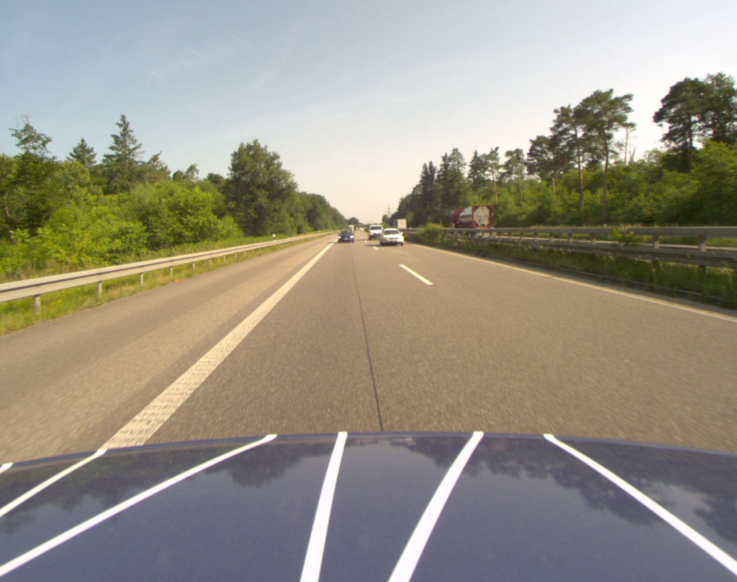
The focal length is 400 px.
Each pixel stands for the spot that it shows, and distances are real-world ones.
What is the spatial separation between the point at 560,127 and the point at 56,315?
68.7 meters

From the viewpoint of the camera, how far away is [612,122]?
51.7 metres

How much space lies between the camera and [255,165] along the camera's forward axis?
2416 inches

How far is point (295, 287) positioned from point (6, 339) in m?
6.59

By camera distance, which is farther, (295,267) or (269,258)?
(269,258)

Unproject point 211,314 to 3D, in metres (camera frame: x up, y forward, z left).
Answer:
(-0.46, 8.27, 3.30)

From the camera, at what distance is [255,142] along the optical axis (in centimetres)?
6444

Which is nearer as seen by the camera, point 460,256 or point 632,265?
point 632,265

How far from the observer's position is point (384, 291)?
10.4m

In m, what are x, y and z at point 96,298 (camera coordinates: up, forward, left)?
(-0.16, 9.20, 6.47)

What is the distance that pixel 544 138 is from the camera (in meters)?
72.1

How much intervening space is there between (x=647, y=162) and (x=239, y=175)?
2711 inches

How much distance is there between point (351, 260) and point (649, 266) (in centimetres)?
1252

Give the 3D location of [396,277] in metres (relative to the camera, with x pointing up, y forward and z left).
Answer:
(0.49, 13.15, -0.84)

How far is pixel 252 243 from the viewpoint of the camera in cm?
2810

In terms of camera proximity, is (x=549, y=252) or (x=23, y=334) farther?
(x=549, y=252)

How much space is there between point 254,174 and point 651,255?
61165 mm

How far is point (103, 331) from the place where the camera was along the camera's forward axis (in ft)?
23.0

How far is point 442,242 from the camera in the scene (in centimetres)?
2958

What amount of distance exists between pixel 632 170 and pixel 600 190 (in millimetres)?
13161

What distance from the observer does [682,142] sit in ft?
169

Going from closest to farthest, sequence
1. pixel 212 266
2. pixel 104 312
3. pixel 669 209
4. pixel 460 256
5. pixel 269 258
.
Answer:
1. pixel 104 312
2. pixel 212 266
3. pixel 460 256
4. pixel 269 258
5. pixel 669 209

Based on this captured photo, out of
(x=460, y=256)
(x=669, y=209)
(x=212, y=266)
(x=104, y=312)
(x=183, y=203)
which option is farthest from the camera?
(x=669, y=209)
